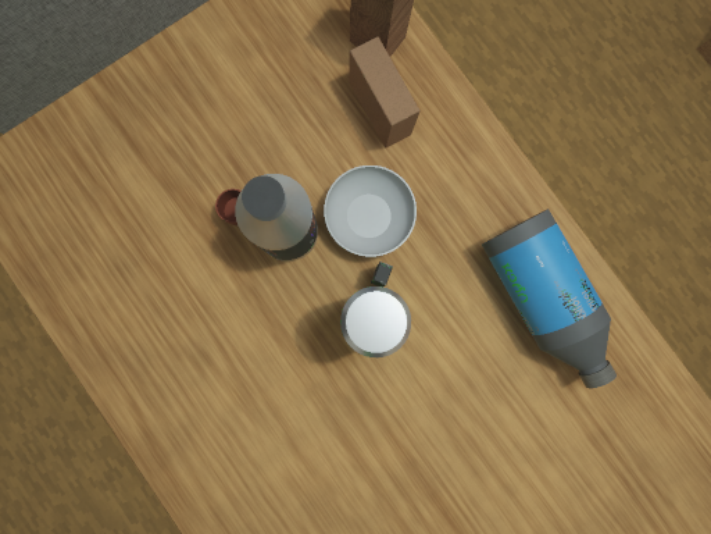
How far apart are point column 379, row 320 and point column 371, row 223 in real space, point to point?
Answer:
16.3 centimetres.
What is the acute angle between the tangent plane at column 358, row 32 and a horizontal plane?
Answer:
90°.
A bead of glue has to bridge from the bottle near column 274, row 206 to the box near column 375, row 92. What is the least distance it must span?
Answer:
10.3 centimetres.
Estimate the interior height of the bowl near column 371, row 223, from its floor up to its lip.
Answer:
2.8 centimetres.
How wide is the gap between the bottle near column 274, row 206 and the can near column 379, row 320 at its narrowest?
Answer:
6.2 centimetres.
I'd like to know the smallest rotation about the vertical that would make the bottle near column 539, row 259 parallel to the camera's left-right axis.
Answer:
62°.
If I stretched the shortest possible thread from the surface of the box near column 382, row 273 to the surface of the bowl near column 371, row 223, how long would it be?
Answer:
0.7 centimetres.
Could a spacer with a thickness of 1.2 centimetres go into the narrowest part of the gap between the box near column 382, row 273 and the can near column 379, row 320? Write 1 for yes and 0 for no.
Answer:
0
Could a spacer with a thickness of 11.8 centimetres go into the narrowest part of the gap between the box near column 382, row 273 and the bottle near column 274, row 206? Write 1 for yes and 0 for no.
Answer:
0
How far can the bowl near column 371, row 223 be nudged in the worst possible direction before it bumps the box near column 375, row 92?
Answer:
2.9 centimetres.
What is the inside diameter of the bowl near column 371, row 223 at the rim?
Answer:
8.7 centimetres.
